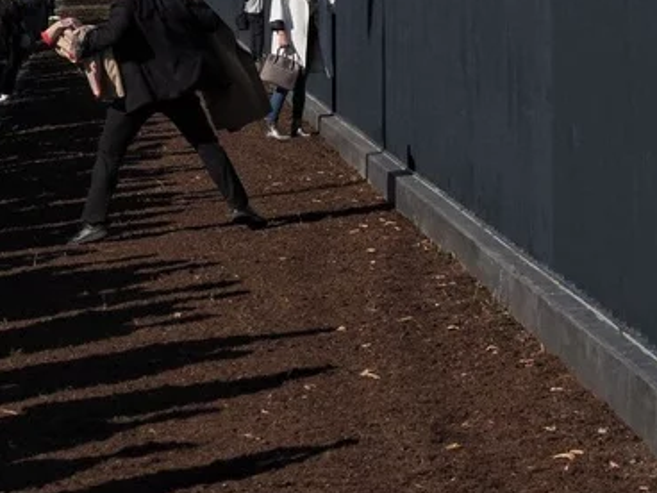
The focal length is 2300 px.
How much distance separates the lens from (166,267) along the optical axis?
14.3 m

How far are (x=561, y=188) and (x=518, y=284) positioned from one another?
0.63 metres

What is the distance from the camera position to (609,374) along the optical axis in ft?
30.7

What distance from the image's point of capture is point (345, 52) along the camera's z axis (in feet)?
71.6

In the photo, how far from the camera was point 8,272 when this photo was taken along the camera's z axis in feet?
47.1

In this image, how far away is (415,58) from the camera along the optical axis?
16.9 meters

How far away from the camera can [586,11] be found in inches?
414

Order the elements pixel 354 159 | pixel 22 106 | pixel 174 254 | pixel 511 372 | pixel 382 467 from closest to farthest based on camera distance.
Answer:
pixel 382 467, pixel 511 372, pixel 174 254, pixel 354 159, pixel 22 106

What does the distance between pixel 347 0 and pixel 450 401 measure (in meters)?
11.8

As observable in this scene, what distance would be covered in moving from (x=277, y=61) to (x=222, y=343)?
9.91m

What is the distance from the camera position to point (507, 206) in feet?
42.3

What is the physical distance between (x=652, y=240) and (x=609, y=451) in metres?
0.94

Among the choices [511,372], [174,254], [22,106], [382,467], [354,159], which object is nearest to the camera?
[382,467]

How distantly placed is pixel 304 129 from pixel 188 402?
46.1ft

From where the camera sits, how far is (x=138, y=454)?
9216mm

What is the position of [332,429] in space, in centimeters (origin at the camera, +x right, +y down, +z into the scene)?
(2, 75, 950)

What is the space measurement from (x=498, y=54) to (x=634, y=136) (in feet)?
12.1

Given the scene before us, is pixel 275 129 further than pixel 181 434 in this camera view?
Yes

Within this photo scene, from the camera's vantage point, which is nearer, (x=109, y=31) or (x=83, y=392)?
(x=83, y=392)

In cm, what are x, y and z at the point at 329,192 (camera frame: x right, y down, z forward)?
(1, -43, 1809)

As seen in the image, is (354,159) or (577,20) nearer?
(577,20)

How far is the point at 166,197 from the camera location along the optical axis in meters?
18.2

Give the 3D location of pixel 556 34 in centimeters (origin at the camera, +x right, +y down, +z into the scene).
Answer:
(111, -103, 1128)
